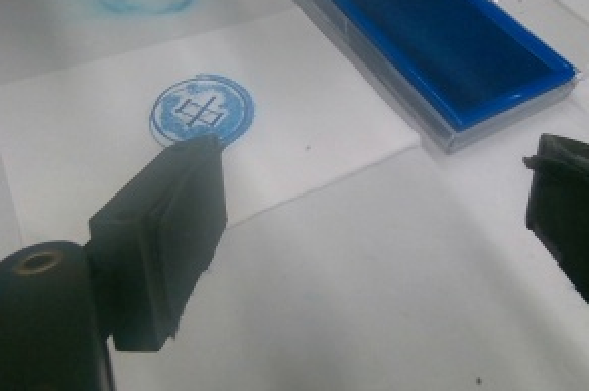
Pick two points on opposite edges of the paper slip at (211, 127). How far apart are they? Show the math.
Actual span ≈ 14.7 cm
Opposite edges: (11, 185), (365, 83)
Span in pixels = sqrt((365 - 11)^2 + (185 - 83)^2) = 368 px
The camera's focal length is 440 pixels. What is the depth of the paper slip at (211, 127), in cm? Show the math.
Depth = focal length * actual span / span in pixels = 440 * 14.7 / 368 = 17.6 cm
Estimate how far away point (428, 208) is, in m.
0.17
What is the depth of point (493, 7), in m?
0.24
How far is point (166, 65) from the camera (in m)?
0.20
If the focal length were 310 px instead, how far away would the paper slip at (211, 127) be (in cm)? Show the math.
Depth = focal length * actual span / span in pixels = 310 * 14.7 / 368 = 12.4 cm
